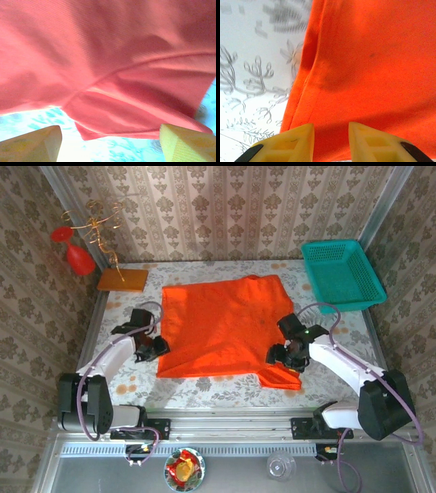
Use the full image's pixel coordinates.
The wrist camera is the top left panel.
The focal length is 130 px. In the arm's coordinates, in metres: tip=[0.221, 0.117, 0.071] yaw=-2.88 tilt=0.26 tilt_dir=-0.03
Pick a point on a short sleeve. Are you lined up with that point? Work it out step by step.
Short sleeve: at (135, 118)
Going straight down, the gripper lands at: (122, 94)
Error right in the image ≈ 0.015 m
Error up in the image ≈ -0.031 m
Image right, in the arm's axes = (cos(yaw), sin(yaw)) = (cos(-2.88), sin(-2.88)) = (-0.966, -0.259)
Image up, in the arm's axes = (-sin(yaw), cos(yaw)) = (0.259, -0.966)
Move = error right · image right + error up · image up = 0.015 · (-0.966, -0.259) + (-0.031) · (0.259, -0.966) = (-0.023, 0.026) m
Goal = tip + move = (0.221, 0.117) + (-0.023, 0.026) = (0.198, 0.143) m
Distance to move = √((-0.023)² + 0.026²) = 0.035 m
Lined up (within 0.02 m)? 0.035 ≥ 0.02, so no
